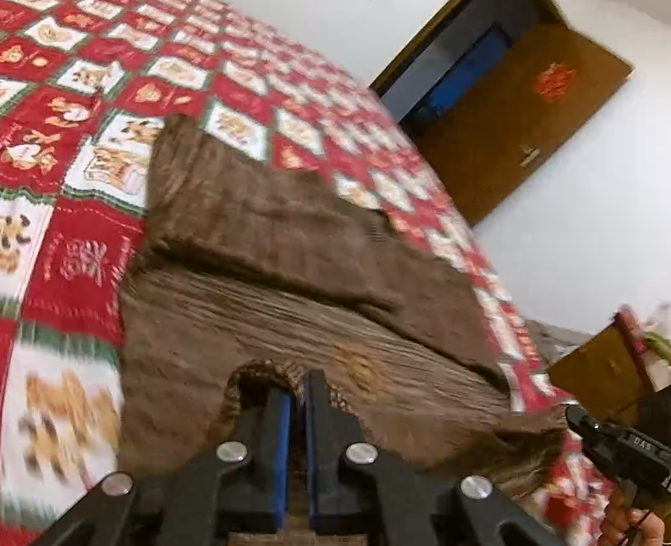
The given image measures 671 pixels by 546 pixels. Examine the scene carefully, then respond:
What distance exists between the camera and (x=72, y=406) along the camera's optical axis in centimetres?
12.6

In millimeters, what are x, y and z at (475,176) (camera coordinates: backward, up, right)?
(-2428, 677, 994)

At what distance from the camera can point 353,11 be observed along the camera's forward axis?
1803mm

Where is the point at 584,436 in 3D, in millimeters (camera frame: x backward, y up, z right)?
(-280, -156, 253)

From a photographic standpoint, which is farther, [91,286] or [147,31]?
[147,31]

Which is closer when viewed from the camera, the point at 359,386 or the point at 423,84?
the point at 359,386

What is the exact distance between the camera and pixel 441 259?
1.677 feet

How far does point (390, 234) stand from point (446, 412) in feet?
0.74

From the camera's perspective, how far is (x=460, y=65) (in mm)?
3717

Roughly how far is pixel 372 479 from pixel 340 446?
0.045 feet

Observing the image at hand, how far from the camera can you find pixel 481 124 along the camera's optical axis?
2.44m

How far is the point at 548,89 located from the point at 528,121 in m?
0.30

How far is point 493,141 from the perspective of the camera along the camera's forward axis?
2.34 metres

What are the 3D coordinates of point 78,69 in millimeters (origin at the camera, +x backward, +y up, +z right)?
(-278, 223, -265)

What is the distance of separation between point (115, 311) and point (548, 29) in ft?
10.52

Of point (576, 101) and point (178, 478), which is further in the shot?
point (576, 101)

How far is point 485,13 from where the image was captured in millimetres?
3249

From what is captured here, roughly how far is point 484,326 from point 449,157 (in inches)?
96.92

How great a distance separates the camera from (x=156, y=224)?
0.694 ft

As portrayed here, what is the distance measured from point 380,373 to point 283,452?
21.1 cm

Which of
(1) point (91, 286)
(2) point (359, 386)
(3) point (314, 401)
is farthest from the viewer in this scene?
(2) point (359, 386)

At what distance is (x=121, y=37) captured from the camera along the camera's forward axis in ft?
1.23

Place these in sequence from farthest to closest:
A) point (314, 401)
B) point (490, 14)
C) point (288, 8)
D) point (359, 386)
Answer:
point (490, 14), point (288, 8), point (359, 386), point (314, 401)
